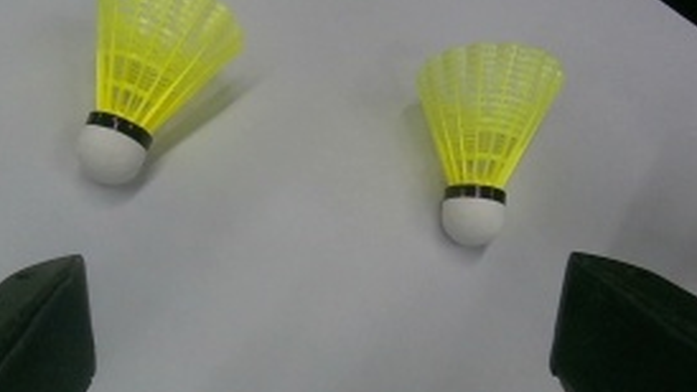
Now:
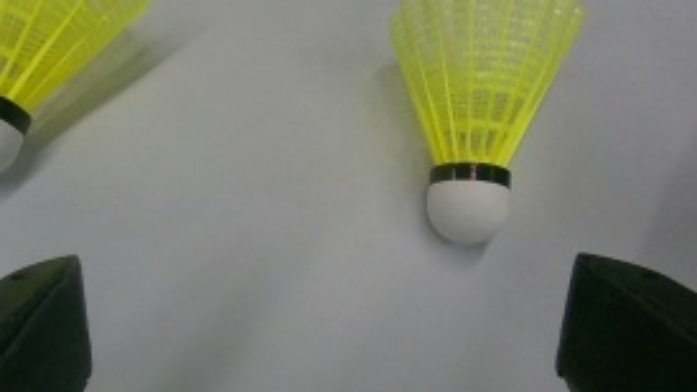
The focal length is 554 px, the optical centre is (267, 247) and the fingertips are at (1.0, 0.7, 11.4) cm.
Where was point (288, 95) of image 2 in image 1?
[336, 127]
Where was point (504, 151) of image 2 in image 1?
[502, 176]
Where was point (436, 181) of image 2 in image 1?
[449, 197]
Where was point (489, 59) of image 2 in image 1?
[492, 109]
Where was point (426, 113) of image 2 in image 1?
[443, 145]
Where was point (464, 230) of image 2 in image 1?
[469, 235]
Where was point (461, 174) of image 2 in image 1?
[468, 192]
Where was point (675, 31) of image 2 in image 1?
[643, 83]
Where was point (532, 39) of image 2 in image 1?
[524, 95]
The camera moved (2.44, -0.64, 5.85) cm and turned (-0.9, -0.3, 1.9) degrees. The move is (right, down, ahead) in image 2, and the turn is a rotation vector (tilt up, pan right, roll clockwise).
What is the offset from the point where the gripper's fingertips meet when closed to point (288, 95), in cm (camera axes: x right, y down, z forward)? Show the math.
Same point in image 1: (336, 127)
Lens distortion: small
Without the rotation = (336, 127) rotated by (0.9, 0.3, -1.9) degrees = (335, 115)
Shift in x = 335 − 288 = 47 px
Pixels from centre = 335 − 267 = 68 px
Depth = (focal length × move right − pixels from centre × move ahead) / shift = (554 × 2.44 − 68 × 5.85) / 47 = (1351.76 − 397.8) / 47 = 953.96 / 47 = 20.3 cm
Right of the camera = (x − centre x) × depth / focal length = (288 − 267) × 20.3 / 554 = 0.8 cm
Down from the camera = (y − centre y) × depth / focal length = (95 − 247) × 20.3 / 554 = -5.6 cm
From the fingertips = (right, down, depth) − fingertips = (0.8, -5.6, 20.3) − (1.0, 0.7, 11.4) = (-0.2, -6.3, 8.9) cm
Would closing now pinch that exact spot? no
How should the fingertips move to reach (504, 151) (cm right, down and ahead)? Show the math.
Same point in image 1: (502, 176)
Lens distortion: small
Without the rotation = (502, 176) rotated by (0.9, 0.3, -1.9) degrees = (503, 159)
Shift in y = 159 − 151 = 8 px, too small to triangulate
Estimated depth ≈ 18.1 cm
Right of the camera = (x − centre x) × depth / focal length = (504 − 267) × 18.1 / 554 = 7.7 cm
Down from the camera = (y − centre y) × depth / focal length = (151 − 247) × 18.1 / 554 = -3.1 cm
From the fingertips = (right, down, depth) − fingertips = (7.7, -3.1, 18.1) − (1.0, 0.7, 11.4) = (6.7, -3.8, 6.7) cm
Would closing now pinch that exact spot? no
